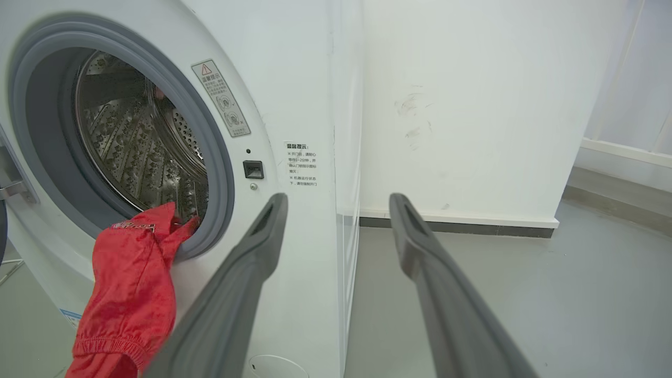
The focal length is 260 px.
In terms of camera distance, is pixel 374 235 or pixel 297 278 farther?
pixel 374 235

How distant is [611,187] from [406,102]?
1.08 m

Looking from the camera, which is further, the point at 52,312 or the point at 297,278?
the point at 52,312

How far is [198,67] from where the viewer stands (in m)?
0.26

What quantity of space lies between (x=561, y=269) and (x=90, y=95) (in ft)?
4.12

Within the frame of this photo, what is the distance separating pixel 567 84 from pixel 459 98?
0.30m

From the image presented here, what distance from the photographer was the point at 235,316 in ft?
0.21

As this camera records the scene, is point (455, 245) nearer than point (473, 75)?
No

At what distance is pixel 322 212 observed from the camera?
0.964 feet

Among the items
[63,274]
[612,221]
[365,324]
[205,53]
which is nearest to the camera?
[205,53]

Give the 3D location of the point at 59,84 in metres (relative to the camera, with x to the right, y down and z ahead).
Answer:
(-0.406, -0.150, 0.361)

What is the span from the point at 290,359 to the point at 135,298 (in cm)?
26.7

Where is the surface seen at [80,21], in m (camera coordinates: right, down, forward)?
(-0.274, -0.177, 0.262)

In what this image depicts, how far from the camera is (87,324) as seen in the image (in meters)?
0.30

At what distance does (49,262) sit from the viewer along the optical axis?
0.44 metres

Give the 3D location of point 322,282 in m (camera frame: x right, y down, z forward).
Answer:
(-0.016, 0.130, 0.346)

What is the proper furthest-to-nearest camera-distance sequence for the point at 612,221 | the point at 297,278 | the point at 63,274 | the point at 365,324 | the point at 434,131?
the point at 612,221
the point at 434,131
the point at 365,324
the point at 63,274
the point at 297,278

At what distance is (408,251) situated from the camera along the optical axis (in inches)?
3.43

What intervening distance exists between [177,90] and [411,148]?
28.50 inches

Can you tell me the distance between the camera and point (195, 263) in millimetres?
401

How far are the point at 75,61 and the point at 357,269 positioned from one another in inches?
30.59

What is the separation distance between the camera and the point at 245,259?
0.08 m

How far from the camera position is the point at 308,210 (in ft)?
0.97
